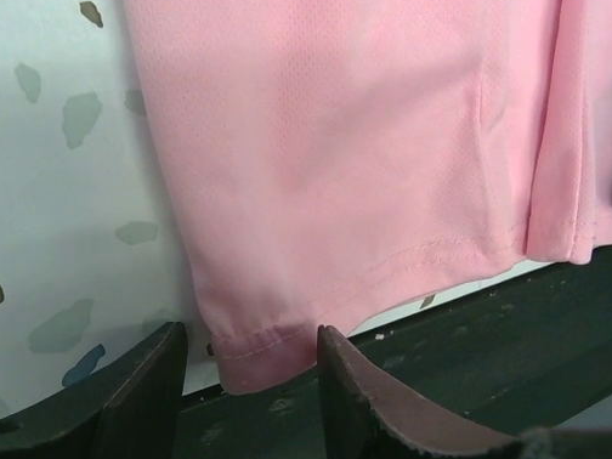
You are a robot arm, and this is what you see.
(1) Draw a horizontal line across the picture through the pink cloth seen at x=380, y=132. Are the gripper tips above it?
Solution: no
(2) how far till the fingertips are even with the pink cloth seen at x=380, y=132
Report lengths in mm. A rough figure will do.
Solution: roughly 54 mm
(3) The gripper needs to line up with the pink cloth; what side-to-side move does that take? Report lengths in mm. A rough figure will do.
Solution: 43 mm to the right
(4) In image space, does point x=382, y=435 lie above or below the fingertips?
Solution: below
